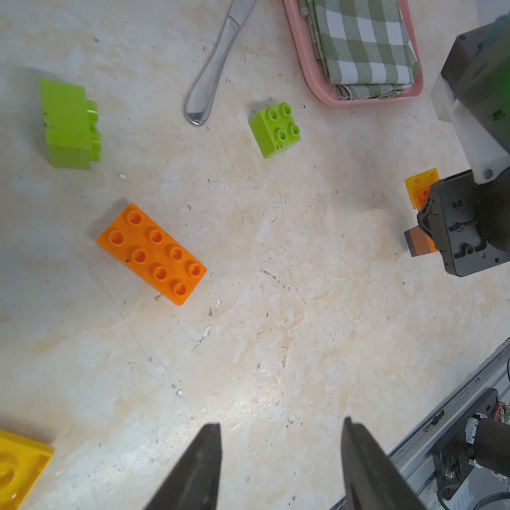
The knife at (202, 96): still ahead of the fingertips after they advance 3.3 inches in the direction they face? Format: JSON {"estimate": true}
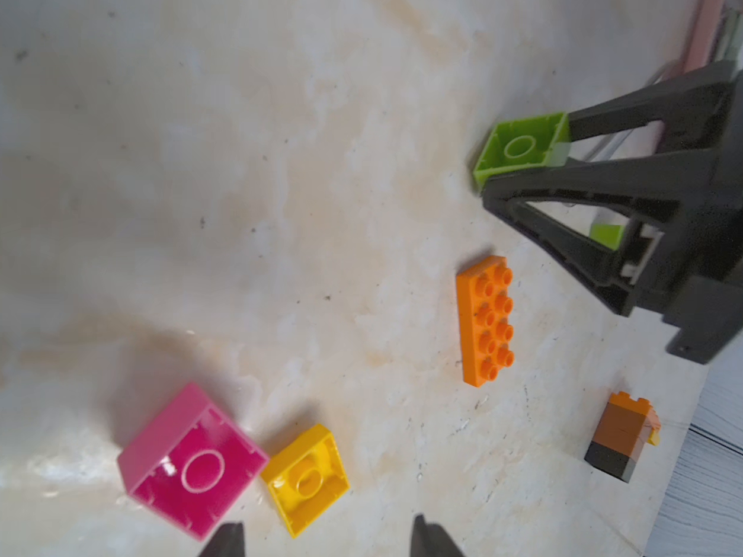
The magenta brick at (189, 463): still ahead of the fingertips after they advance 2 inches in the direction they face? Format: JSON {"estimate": false}
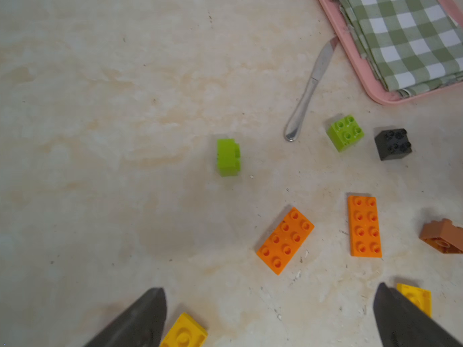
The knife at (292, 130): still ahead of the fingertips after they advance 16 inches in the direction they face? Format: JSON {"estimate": false}
